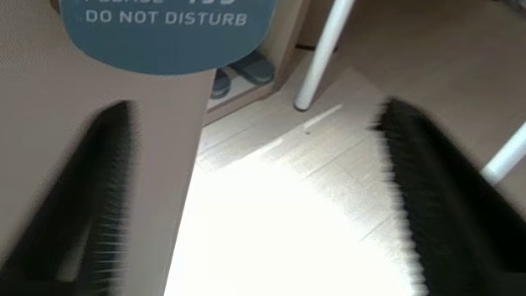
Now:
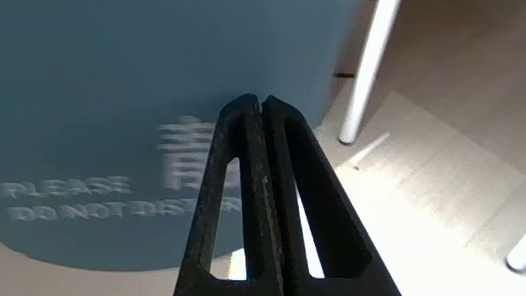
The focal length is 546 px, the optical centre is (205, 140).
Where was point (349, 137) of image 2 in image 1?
[305, 104]
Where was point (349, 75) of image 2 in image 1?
[310, 47]
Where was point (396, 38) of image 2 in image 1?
[358, 19]
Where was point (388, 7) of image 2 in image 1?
out of view
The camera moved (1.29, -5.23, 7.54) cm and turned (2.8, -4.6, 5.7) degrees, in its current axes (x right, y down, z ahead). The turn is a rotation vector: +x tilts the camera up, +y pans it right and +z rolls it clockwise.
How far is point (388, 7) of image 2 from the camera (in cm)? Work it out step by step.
In image 1: out of view, so can't triangulate
Estimated depth ≈ 108.2 cm
